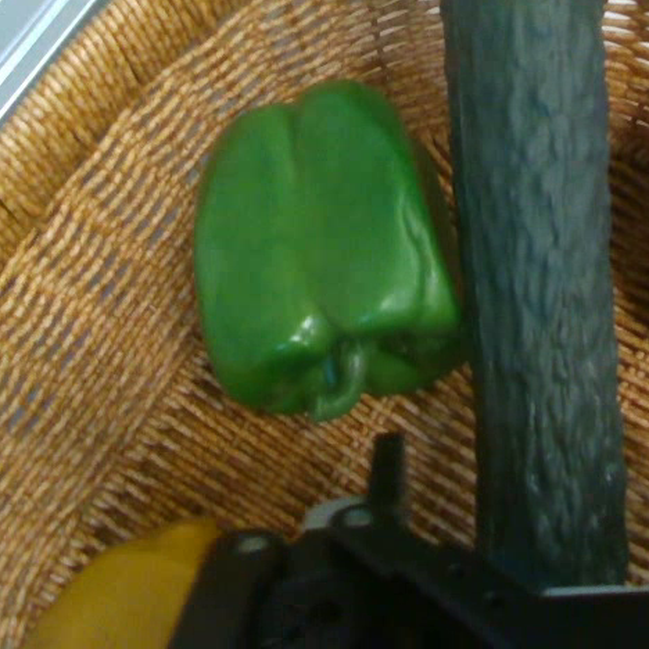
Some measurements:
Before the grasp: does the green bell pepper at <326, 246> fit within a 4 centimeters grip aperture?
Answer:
No.
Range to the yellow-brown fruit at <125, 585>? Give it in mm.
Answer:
Approximately 196 millimeters.
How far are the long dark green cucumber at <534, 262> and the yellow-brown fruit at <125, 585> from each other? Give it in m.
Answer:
Approximately 0.120 meters.
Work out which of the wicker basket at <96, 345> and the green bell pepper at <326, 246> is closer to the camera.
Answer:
The green bell pepper.
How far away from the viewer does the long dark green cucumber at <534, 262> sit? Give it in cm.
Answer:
Approximately 17.9 centimeters.
